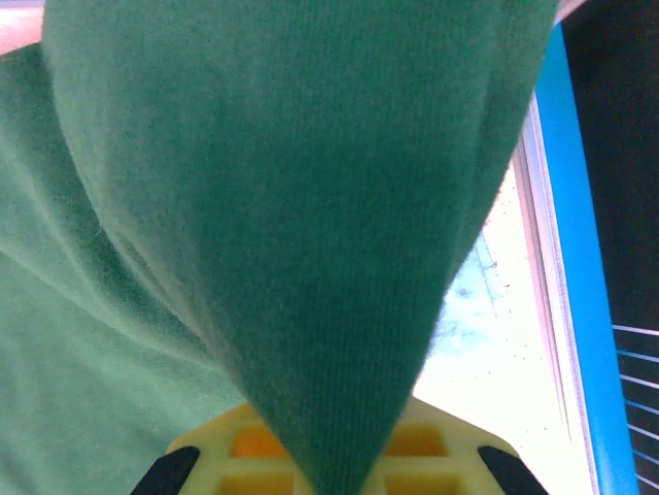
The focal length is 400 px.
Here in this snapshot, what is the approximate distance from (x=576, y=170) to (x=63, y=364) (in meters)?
0.355

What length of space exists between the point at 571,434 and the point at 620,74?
249 mm

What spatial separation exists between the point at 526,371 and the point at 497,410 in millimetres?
33

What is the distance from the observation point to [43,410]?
0.203m

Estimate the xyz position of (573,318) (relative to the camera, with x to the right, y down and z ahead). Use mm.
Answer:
(176, 48, 291)

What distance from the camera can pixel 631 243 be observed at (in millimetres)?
275

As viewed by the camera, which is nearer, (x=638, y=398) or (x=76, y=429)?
(x=76, y=429)

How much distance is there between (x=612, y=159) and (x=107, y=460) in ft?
1.190

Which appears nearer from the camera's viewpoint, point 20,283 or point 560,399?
point 20,283

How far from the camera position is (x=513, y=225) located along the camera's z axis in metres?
0.277

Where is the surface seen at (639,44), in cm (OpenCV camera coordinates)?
(19.4, -13.0, 25.1)

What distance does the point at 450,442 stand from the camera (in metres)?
0.063

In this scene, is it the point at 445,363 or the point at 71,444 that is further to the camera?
the point at 445,363

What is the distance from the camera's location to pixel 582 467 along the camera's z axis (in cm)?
28.3

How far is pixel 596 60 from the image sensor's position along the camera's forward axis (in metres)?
0.281

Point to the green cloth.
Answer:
(288, 205)

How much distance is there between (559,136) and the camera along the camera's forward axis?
0.977 feet

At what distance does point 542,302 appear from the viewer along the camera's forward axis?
28.2 centimetres
